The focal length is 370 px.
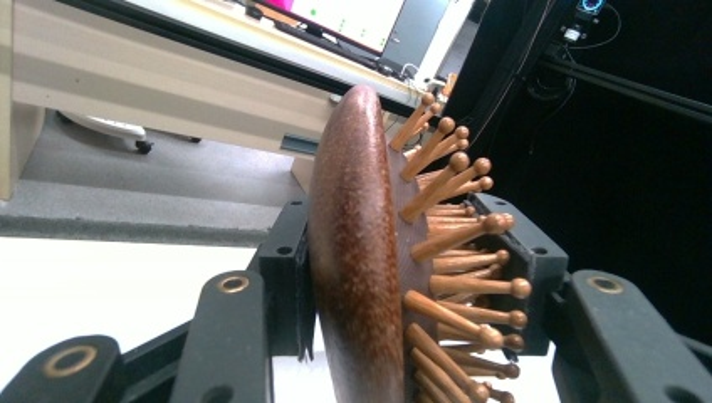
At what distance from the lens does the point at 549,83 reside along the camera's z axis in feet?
4.145

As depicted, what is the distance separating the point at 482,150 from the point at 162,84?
1.104 meters

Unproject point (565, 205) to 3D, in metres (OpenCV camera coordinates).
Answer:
(0.724, 0.014, 1.260)

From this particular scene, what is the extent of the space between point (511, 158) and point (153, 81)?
50.18 inches

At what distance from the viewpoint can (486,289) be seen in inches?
3.26

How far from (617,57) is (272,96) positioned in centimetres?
111.9

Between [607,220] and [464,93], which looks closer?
[607,220]

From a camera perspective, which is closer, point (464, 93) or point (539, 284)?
point (539, 284)

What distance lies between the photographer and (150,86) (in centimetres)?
110.4

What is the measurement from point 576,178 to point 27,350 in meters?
1.390

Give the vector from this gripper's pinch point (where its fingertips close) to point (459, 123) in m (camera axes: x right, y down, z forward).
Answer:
(0.370, -0.297, 1.234)

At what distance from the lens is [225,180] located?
1.696m

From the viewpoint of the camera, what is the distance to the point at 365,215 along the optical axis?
0.072 metres

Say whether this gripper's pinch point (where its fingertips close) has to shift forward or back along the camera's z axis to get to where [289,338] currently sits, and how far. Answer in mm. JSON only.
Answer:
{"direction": "back", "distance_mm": 30}

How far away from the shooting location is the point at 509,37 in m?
1.210

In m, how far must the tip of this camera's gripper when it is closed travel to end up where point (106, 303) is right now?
0.248

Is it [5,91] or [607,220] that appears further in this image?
[607,220]

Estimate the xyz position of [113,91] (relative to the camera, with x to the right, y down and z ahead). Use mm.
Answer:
(-720, -327, 1070)

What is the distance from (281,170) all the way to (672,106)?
1649 millimetres

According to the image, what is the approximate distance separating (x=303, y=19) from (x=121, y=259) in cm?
141.2

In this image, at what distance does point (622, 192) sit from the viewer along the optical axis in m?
1.107

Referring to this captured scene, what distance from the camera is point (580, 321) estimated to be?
6.6 cm

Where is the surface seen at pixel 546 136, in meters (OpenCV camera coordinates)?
(0.690, -0.236, 1.319)

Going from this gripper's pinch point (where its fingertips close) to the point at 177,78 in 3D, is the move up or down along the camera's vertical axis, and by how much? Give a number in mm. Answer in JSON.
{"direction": "up", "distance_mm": 389}

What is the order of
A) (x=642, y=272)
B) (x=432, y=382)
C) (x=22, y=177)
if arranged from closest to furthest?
(x=432, y=382), (x=642, y=272), (x=22, y=177)

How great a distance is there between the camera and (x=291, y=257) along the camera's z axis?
0.266ft

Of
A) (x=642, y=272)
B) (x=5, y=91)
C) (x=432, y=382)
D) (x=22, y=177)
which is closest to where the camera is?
(x=432, y=382)
